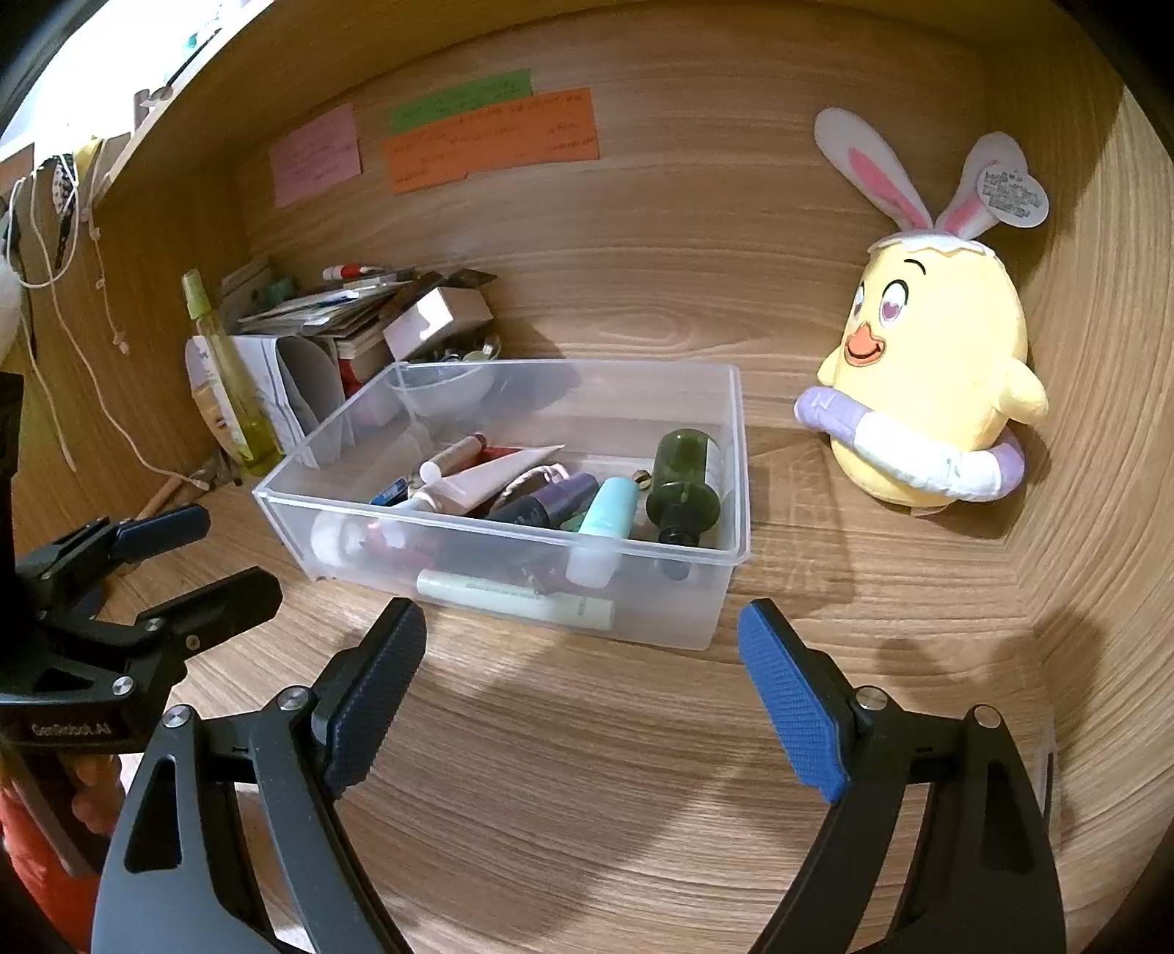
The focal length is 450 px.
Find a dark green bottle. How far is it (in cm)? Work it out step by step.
Position in the image: (682, 505)
Opposite edges: (652, 483), (716, 489)
Size in pixels = √((716 - 652)² + (489 - 483)²) = 64 px
Real size ≈ 3.5 cm
Distance from the camera = focal length × real size / size in pixels = 450 × 3.5 / 64 = 24.6 cm
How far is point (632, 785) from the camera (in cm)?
15.4
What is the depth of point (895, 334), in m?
0.192
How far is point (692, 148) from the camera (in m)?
0.260
